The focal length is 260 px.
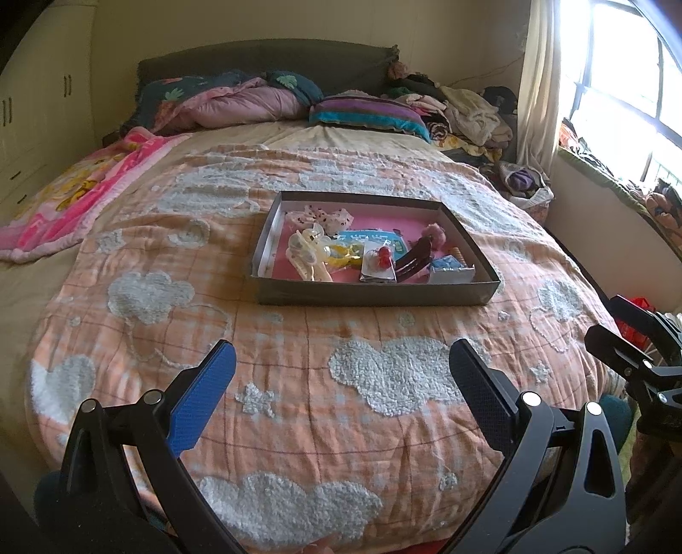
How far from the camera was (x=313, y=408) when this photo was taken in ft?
0.68

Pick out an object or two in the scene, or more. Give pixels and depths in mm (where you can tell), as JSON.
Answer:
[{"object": "peach cloud-patterned blanket", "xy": [384, 375], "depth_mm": 241}, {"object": "shallow grey tray", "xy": [371, 293], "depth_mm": 282}, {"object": "curtain", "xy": [537, 80]}]

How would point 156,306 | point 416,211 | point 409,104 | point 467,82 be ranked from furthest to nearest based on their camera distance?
point 467,82
point 409,104
point 416,211
point 156,306

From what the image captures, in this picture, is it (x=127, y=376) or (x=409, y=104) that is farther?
(x=409, y=104)

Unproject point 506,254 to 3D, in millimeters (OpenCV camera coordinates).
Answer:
(306, -40, 417)

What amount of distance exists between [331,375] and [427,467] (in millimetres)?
127

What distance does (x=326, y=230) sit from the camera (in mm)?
361

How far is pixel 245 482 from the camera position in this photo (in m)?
0.15

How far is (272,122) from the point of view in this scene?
1149 millimetres

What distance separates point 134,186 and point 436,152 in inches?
42.55

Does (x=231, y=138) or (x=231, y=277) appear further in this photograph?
(x=231, y=138)

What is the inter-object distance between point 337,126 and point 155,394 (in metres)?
1.31

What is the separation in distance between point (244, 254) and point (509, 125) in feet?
6.81

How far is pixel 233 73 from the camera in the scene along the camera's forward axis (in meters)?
1.03

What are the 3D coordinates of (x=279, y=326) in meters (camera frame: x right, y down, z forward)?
(-0.063, 0.052, 0.264)

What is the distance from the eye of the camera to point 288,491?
6.12 inches

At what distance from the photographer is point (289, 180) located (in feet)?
1.80

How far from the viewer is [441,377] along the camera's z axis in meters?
0.24
